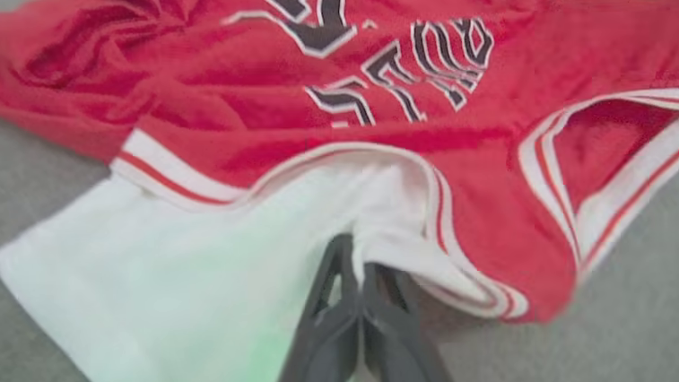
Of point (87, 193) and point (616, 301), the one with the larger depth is point (616, 301).
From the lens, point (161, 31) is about 230 millimeters away.
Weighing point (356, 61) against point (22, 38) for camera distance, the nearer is point (22, 38).
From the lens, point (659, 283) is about 236 millimeters away.
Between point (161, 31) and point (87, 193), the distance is 101 millimeters.
